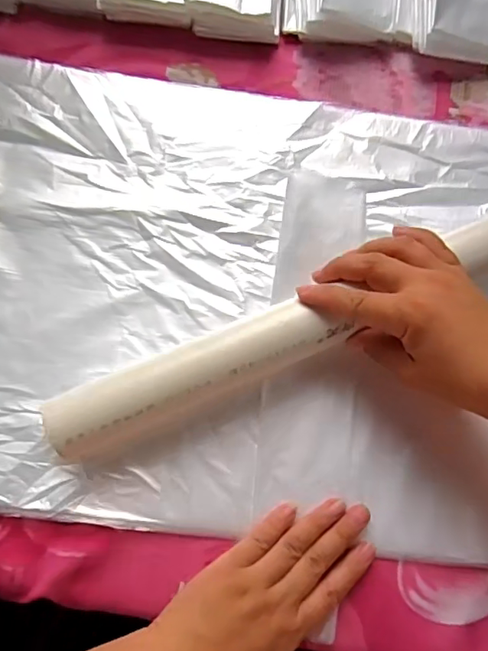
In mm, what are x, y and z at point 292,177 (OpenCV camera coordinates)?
(34, -101, 367)

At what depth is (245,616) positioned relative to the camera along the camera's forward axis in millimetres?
300

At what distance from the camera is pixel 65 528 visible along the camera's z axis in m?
0.337

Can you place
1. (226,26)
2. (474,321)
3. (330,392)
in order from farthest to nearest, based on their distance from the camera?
(226,26) → (330,392) → (474,321)

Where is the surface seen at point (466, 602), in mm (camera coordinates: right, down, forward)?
(143, 179, 321)

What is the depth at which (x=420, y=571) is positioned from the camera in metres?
0.326

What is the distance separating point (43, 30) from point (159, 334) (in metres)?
0.248

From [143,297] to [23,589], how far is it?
20.3 centimetres

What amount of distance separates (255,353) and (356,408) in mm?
85

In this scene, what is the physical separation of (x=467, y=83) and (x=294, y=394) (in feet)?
0.909

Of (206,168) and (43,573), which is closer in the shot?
(43,573)

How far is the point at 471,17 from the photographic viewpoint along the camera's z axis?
0.391m

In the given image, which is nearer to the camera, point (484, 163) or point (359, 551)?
point (359, 551)

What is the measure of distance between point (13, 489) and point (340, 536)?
209 mm

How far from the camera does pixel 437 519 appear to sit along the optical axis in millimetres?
331

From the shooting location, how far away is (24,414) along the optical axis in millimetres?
347

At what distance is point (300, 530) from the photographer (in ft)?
1.050

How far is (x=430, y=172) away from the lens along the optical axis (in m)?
0.381

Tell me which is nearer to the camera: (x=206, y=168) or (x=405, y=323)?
(x=405, y=323)

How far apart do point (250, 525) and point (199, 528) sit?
0.108 feet

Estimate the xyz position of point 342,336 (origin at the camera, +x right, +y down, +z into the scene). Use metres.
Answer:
(0.063, 0.007, 0.332)

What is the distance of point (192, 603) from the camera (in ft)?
1.002

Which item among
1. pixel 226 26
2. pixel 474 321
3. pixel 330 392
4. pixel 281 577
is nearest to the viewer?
pixel 474 321
